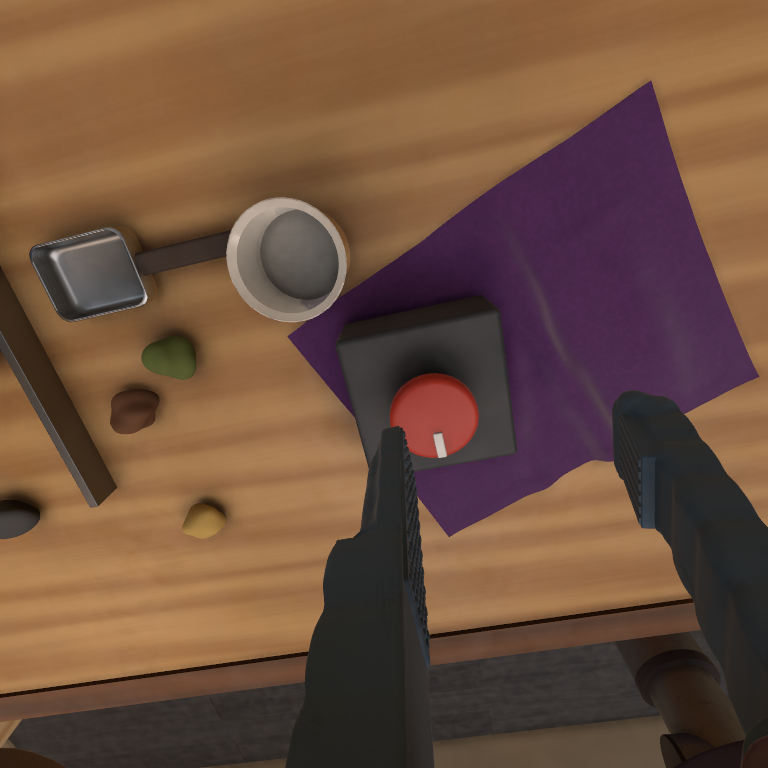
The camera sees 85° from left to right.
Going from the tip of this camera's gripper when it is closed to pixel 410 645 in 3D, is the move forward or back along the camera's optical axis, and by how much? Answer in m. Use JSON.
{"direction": "back", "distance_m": 0.099}

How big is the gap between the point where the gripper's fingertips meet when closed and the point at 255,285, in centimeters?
16.5

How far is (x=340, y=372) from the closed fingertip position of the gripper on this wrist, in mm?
156

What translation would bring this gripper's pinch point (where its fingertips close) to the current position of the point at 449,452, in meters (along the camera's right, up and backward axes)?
(0.029, -0.009, -0.071)

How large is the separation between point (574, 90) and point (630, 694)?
214.9 centimetres

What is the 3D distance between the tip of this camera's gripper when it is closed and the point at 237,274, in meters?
0.161

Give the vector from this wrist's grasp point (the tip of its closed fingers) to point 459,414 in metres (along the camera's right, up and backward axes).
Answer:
(0.034, 0.016, -0.061)

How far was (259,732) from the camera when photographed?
5.870 ft

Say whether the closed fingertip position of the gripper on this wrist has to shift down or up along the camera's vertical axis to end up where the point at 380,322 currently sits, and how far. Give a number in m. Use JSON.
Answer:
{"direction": "up", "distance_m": 0.079}

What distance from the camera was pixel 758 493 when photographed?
0.376 meters

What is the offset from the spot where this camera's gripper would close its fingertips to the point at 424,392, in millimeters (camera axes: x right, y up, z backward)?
(12, 30, -56)

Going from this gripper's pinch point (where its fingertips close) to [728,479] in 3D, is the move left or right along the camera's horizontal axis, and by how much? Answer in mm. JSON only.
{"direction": "right", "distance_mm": 85}

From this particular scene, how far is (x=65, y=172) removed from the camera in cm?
29.4

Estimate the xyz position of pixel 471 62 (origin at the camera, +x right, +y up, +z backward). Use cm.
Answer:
(5.5, 20.3, -26.6)

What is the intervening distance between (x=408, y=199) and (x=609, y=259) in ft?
0.497

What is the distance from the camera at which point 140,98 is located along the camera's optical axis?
277 mm

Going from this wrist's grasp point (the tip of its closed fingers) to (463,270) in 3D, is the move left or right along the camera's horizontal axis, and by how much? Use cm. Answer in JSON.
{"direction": "right", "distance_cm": 4.6}

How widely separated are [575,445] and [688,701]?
1.795ft

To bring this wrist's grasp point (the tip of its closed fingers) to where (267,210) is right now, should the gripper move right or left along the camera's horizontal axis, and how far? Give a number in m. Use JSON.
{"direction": "left", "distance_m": 0.083}

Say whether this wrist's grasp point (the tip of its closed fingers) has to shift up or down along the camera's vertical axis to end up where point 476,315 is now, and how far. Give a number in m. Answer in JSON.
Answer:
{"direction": "up", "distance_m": 0.079}
